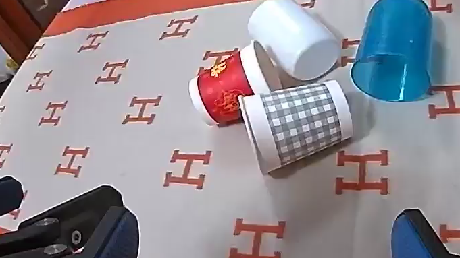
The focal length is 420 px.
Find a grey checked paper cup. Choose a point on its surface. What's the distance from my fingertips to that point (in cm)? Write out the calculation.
Where the fingertips would meet: at (267, 226), depth ≈ 12.9 cm
Grey checked paper cup: at (300, 128), depth ≈ 34.5 cm
Ahead = object depth − fingertip depth = 34.5 − 12.9 = 21.6 cm
Right of the fingertips ≈ 2.9 cm
Down from the fingertips ≈ -2.3 cm
Total distance = √(ahead² + right² + down²) = √(21.6² + 2.9² + (-2.3)²) = 21.9 cm
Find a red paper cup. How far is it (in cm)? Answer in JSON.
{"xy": [226, 88], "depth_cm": 40.2}
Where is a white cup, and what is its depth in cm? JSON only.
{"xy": [292, 40], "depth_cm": 41.8}
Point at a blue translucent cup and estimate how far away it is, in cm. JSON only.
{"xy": [394, 48], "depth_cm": 35.5}
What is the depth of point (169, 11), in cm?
63.3
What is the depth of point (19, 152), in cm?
53.6
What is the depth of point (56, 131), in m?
0.538
